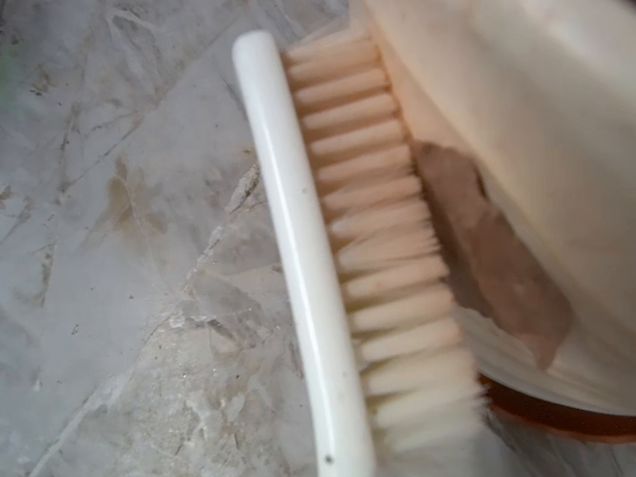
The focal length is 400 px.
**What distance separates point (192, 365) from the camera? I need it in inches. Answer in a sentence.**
The camera is separated from point (192, 365) by 8.2 in.

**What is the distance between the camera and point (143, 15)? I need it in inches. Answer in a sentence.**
The camera is separated from point (143, 15) by 11.9 in.

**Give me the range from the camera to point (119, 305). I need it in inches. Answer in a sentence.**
By my estimate, point (119, 305) is 8.9 in from the camera.

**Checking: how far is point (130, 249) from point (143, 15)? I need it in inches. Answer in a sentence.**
The direct distance between point (130, 249) and point (143, 15) works out to 6.4 in.

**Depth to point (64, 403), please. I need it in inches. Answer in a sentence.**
From where the picture was taken, point (64, 403) is about 8.3 in away.

